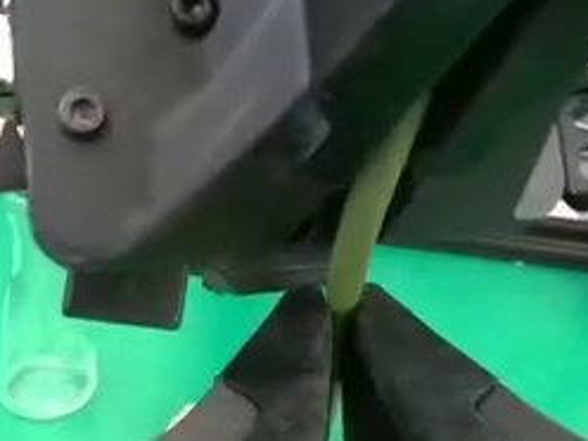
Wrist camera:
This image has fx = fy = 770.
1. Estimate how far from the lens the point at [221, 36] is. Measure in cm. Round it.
9 centimeters.
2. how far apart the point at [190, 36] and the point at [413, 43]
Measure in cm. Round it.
4 centimeters.
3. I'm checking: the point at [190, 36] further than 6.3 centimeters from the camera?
Yes.
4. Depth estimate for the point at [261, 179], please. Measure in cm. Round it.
8 centimeters.
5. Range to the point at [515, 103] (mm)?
77 millimeters.
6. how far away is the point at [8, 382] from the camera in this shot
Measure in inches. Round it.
18 inches.
